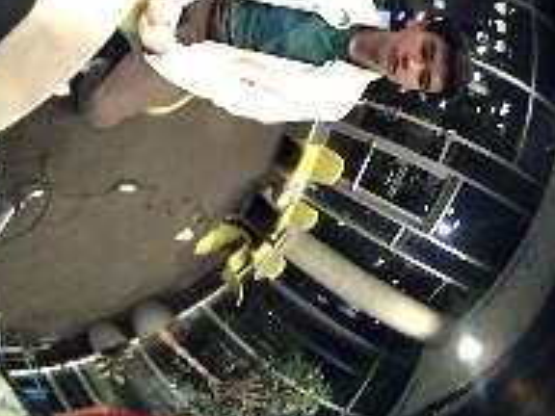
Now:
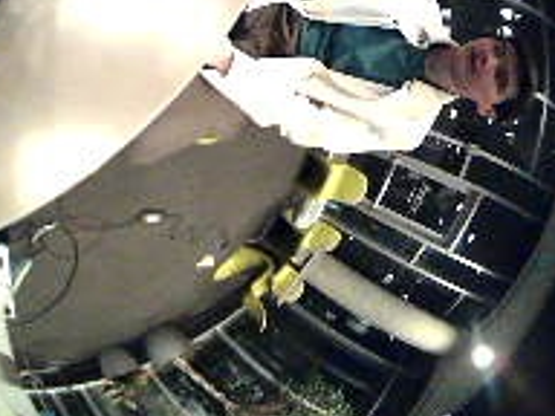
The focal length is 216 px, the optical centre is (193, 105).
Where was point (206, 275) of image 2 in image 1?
[186, 249]
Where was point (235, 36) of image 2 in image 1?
[180, 24]
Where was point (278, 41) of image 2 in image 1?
[214, 27]
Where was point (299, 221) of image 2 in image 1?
[279, 200]
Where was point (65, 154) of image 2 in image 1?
[26, 95]
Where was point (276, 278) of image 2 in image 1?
[255, 255]
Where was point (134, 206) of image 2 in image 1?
[111, 177]
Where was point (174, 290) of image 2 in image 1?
[156, 262]
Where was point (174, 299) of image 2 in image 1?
[156, 271]
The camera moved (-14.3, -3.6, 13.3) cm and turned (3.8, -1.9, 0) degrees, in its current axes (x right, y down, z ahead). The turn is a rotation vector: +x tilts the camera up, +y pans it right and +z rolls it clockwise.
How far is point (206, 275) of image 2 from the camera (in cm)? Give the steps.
Match in image 1: (186, 249)
Lens distortion: too large to triangulate
Estimated depth ≈ 188.5 cm
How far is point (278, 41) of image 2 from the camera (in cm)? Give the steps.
Match in image 1: (214, 27)
Lens distortion: too large to triangulate
Estimated depth ≈ 53.5 cm
